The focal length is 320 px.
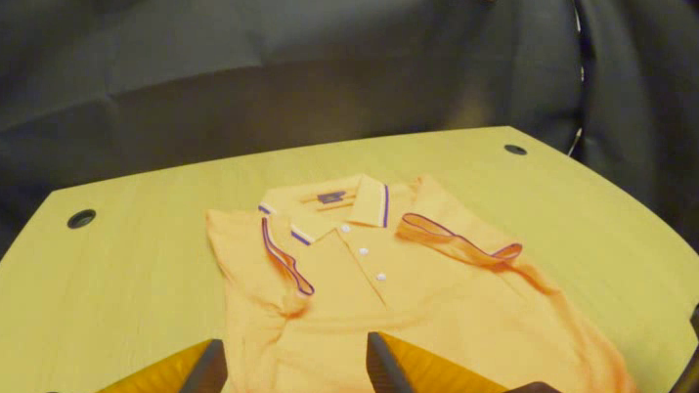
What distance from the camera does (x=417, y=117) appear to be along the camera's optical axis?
0.682 meters

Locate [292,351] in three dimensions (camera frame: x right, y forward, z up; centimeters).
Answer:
(-4.1, 22.4, -14.4)

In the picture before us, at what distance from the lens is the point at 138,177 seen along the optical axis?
50.8 cm

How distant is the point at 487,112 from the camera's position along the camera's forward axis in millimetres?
731

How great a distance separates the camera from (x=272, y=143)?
1.997 ft

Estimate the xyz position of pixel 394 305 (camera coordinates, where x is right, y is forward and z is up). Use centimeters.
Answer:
(4.5, 27.5, -11.4)

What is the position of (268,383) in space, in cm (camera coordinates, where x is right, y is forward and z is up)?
(-5.4, 19.1, -16.1)

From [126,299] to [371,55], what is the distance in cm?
62.0

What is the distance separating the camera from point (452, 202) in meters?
0.413

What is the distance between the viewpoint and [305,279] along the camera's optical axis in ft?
1.002

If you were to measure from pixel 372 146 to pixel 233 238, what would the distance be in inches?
14.96

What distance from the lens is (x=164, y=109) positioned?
49.9 centimetres

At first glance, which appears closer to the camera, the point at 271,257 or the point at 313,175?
the point at 271,257

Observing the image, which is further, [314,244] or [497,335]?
[314,244]

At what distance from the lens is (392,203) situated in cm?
43.4

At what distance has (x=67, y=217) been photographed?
0.377 meters

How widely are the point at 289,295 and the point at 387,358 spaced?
167 millimetres

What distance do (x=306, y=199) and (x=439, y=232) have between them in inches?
7.66

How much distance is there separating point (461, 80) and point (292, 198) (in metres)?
0.518

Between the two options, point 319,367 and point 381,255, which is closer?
point 319,367

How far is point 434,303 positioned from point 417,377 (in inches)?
7.39
